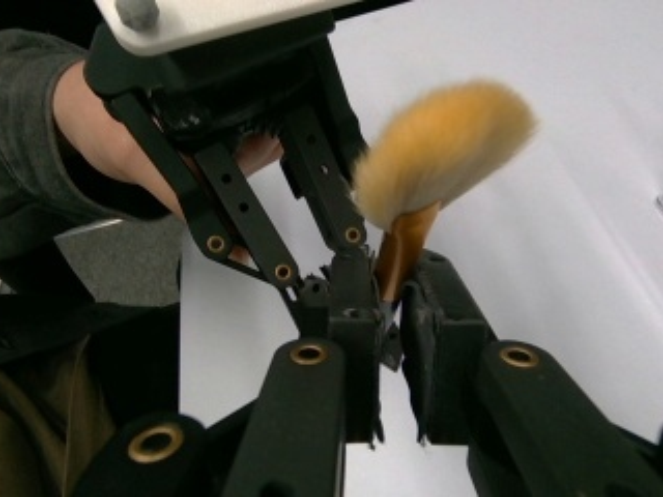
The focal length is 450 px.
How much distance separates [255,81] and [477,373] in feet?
0.367

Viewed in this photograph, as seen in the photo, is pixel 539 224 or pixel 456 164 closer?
pixel 456 164

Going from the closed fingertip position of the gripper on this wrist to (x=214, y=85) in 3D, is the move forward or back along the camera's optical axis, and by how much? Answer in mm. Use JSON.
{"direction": "forward", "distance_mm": 25}

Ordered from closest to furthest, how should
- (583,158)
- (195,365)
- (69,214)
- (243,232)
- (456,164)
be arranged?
(456,164) → (243,232) → (69,214) → (195,365) → (583,158)

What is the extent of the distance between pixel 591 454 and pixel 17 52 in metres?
0.256

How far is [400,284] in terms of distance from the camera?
92 millimetres

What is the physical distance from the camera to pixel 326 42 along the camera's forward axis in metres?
0.148

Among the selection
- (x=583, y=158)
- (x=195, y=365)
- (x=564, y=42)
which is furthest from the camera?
(x=564, y=42)

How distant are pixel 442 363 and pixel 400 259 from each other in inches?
0.97

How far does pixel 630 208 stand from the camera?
274 millimetres

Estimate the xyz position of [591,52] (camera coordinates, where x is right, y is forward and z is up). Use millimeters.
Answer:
(211, 359, 159)

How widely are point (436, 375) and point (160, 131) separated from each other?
4.27 inches

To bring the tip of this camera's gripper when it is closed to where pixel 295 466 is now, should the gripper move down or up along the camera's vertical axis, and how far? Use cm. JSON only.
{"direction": "down", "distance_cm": 1.7}

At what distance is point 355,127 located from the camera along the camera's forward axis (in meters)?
0.158

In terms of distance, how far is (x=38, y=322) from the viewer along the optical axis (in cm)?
40.3

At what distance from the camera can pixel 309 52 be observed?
14.8cm

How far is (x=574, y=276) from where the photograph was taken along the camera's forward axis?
10.15 inches

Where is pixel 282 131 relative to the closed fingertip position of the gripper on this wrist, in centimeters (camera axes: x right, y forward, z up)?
(-2.8, 4.3, 4.7)

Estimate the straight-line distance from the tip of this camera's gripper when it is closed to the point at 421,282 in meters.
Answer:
0.027

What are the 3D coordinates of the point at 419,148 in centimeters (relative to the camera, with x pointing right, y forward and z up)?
(1.5, 7.4, 1.7)

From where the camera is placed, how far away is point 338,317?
7.2cm

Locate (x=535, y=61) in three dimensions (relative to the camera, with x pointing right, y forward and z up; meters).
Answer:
(0.169, 0.366, 0.155)

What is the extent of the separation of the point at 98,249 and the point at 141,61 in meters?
1.263

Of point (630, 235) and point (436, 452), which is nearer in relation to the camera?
point (436, 452)

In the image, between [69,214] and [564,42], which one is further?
[564,42]

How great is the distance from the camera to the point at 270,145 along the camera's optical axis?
189 millimetres

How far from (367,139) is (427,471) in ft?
0.780
